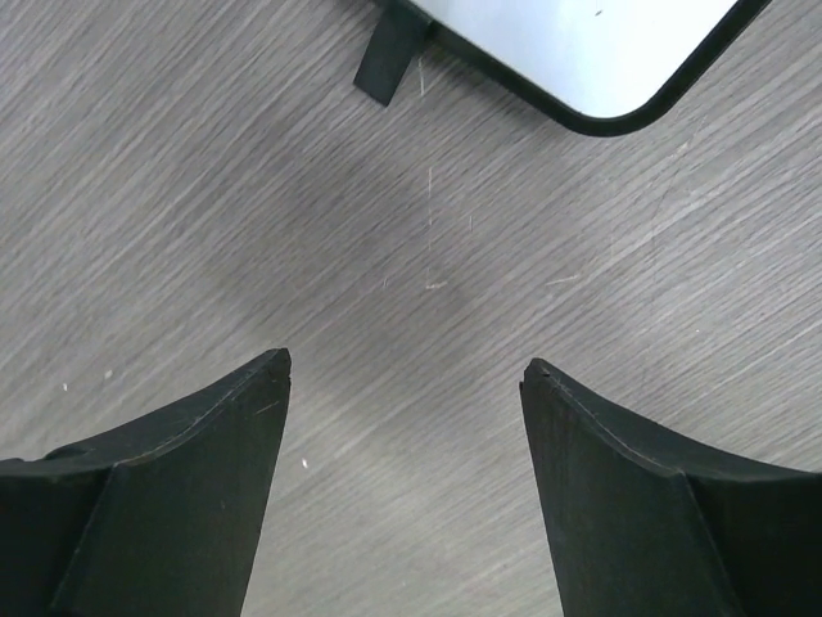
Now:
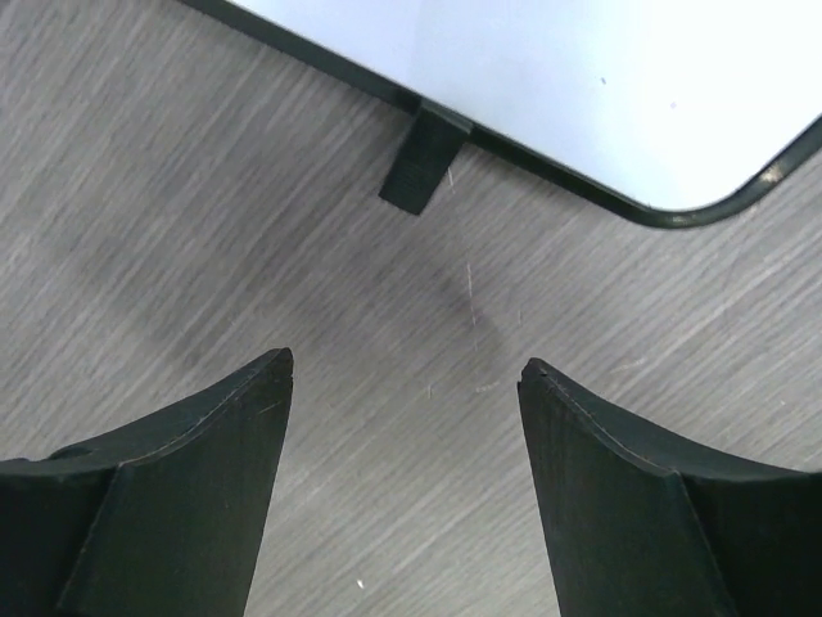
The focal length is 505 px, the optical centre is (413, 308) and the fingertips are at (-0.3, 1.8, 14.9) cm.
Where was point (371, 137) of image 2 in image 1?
[358, 44]
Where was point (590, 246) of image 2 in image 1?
[538, 163]
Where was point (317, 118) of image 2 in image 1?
[313, 20]
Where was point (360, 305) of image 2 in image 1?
[332, 195]
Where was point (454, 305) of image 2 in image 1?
[414, 204]
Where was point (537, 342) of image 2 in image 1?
[484, 247]
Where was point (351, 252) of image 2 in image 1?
[329, 146]
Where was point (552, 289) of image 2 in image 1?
[502, 200]
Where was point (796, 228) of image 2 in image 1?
[721, 168]
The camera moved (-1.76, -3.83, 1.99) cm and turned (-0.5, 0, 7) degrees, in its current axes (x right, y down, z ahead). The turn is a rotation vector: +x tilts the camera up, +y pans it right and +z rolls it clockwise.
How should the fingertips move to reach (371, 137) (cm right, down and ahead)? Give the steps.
Same point in image 1: (358, 44)
Lens distortion: small
With the camera's turn undone = (358, 44) rotated by (0.5, 0, -7) degrees = (326, 47)
Shift in y = 47 - 137 = -90 px
Pixels from centre = 47 - 308 = -261 px
Depth = (focal length · move down - pixels from centre · move ahead) / shift = (505 · (-3.83) - (-261) · 1.99) / (-90) = (-1934.15 - (-519.39)) / (-90) = -1414.76 / (-90) = 15.7 cm
Right of the camera = (x - centre x) · depth / focal length = (371 - 413) · 15.7 / 505 = -1.3 cm
Down from the camera = (y - centre y) · depth / focal length = (137 - 308) · 15.7 / 505 = -5.3 cm
Offset = (right, down, depth) - fingertips = (-1.3, -5.3, 15.7) - (-0.3, 1.8, 14.9) = (-1.0, -7.1, 0.8) cm
If I closed now, would that point be between the fingertips? no
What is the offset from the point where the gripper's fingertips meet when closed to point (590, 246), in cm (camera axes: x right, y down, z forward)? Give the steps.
Same point in image 1: (538, 163)
Lens distortion: small
With the camera's turn undone = (538, 163) rotated by (0.5, 0, -7) degrees = (519, 144)
Shift in y = 144 - 246 = -102 px
Pixels from centre = 144 - 308 = -164 px
Depth = (focal length · move down - pixels from centre · move ahead) / shift = (505 · (-3.83) - (-164) · 1.99) / (-102) = (-1934.15 - (-326.36)) / (-102) = -1607.79 / (-102) = 15.8 cm
Right of the camera = (x - centre x) · depth / focal length = (590 - 413) · 15.8 / 505 = 5.5 cm
Down from the camera = (y - centre y) · depth / focal length = (246 - 308) · 15.8 / 505 = -1.9 cm
Offset = (right, down, depth) - fingertips = (5.5, -1.9, 15.8) - (-0.3, 1.8, 14.9) = (5.8, -3.7, 0.9) cm
If I closed now, would that point be between the fingertips? no
